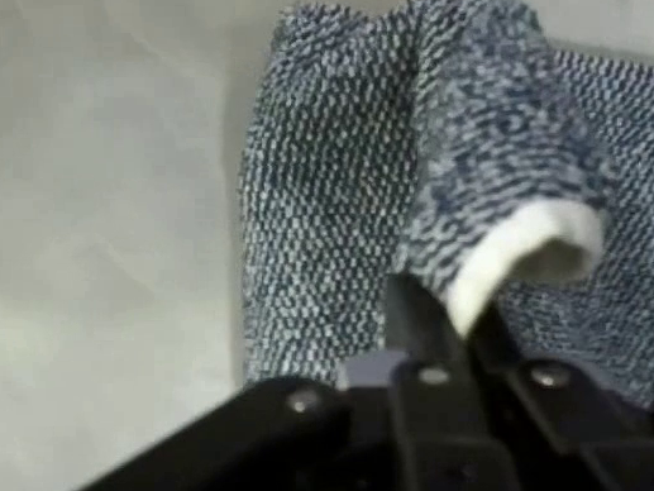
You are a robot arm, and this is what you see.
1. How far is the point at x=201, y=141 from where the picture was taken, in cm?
About 30.0 centimeters from the camera.
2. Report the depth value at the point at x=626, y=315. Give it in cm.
That's 30.7 centimeters.
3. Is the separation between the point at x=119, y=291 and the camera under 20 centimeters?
no
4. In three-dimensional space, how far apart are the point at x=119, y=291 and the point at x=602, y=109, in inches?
Close to 6.6 inches.
